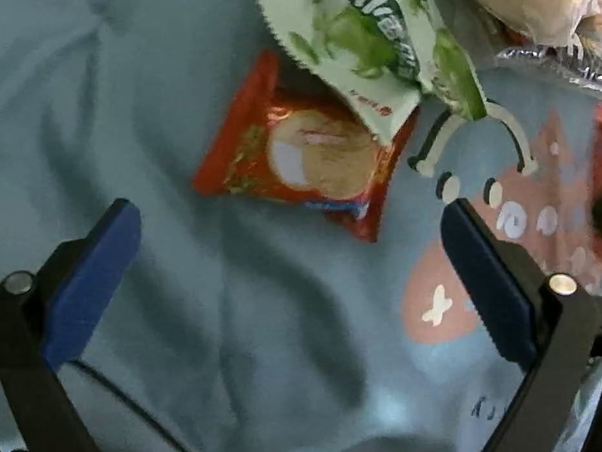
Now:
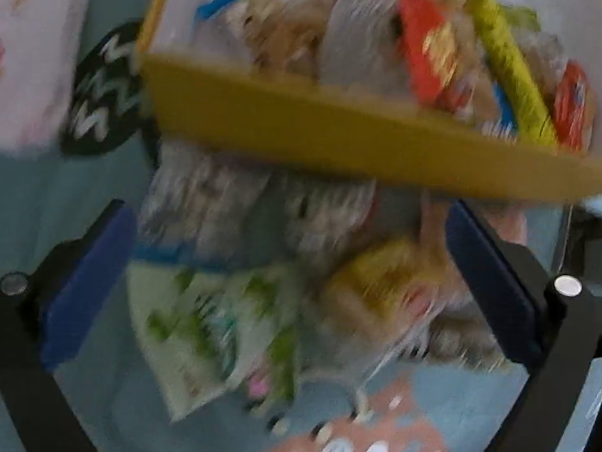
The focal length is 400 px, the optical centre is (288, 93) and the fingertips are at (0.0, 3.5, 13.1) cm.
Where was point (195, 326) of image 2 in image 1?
[355, 21]
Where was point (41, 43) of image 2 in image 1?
out of view
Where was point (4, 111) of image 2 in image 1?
out of view
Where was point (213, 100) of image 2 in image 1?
out of view
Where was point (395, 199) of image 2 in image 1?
out of view
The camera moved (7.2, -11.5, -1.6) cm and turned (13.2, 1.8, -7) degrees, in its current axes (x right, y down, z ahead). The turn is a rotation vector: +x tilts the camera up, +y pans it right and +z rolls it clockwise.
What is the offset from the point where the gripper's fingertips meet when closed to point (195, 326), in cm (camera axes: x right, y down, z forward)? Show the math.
Match in image 1: (355, 21)
Lens distortion: too large to triangulate
Estimated depth ~ 17.8 cm
Right of the camera ~ -4.8 cm
Down from the camera ~ 12.1 cm
From the fingertips = (right, down, depth) - fingertips = (-4.8, 12.1, 17.8) - (0.0, 3.5, 13.1) = (-4.8, 8.6, 4.7) cm
Would the fingertips close on that exact spot? no
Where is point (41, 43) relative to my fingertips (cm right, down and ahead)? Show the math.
Match in image 1: out of view, so can't triangulate
Estimated depth ~ 21.6 cm
Right of the camera ~ -15.6 cm
Down from the camera ~ -3.2 cm
From the fingertips = (right, down, depth) - fingertips = (-15.6, -3.2, 21.6) - (0.0, 3.5, 13.1) = (-15.6, -6.7, 8.5) cm
Would the fingertips close on that exact spot? no
